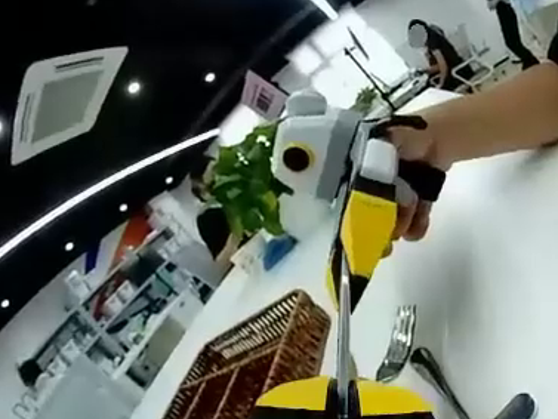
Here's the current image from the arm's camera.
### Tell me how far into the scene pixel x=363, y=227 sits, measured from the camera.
About 16.2 cm

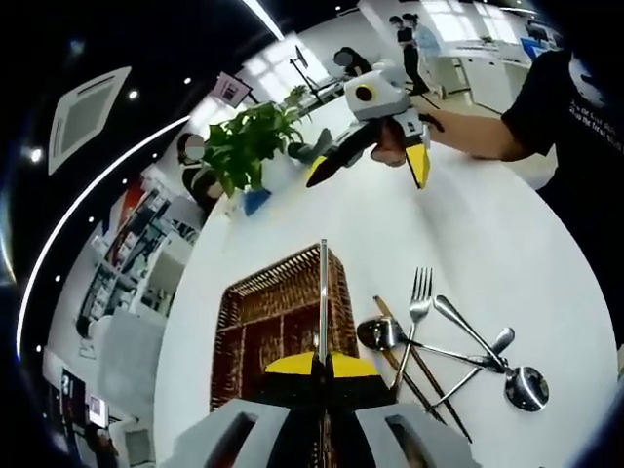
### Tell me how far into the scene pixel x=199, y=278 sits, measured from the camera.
About 65.3 cm

